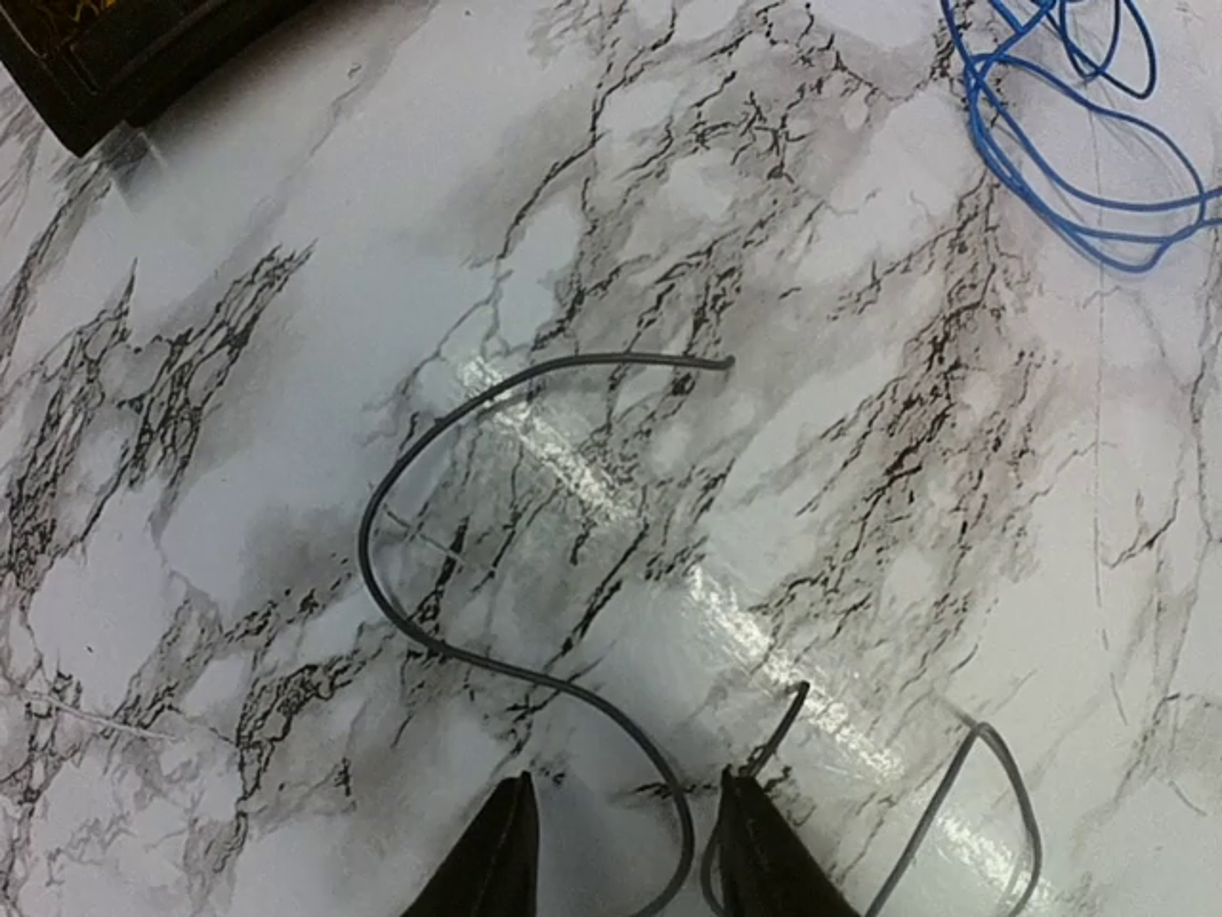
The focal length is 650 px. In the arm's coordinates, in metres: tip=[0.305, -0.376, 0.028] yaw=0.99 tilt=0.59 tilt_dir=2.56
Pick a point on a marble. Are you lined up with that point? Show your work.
Marble: pixel (940, 505)
Going straight down, the gripper lands at: (629, 774)
Error right in the image: about 0.062 m
Error up in the image: about 0.048 m
Image right, in the arm's axes = (cos(yaw), sin(yaw)) = (cos(0.99), sin(0.99)) = (0.549, 0.836)
Image up, in the arm's axes = (-sin(yaw), cos(yaw)) = (-0.836, 0.549)
Move = error right * image right + error up * image up = 0.062 * (0.549, 0.836) + 0.048 * (-0.836, 0.549) = (-0.006, 0.078) m
New position = tip + move = (0.305, -0.376) + (-0.006, 0.078) = (0.299, -0.298) m
Distance to move = sqrt((-0.006)^2 + 0.078^2) = 0.078 m
Lined up (within 0.02 m)? 0.078 >= 0.02, so no
